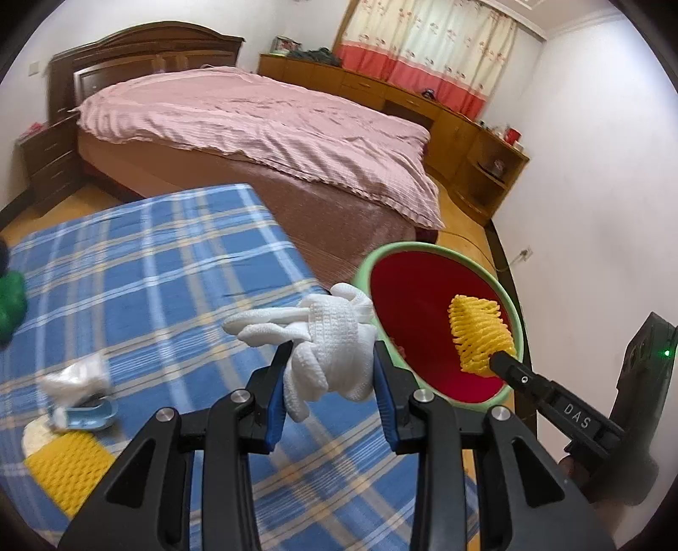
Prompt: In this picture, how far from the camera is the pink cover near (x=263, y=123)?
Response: 31 inches.

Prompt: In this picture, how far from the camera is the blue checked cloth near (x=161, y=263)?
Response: 9 inches.

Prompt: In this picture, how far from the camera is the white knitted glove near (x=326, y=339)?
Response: 4 inches.

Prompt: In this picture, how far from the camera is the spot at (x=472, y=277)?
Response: 14 inches.

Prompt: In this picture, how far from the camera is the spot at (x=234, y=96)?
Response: 45 inches.

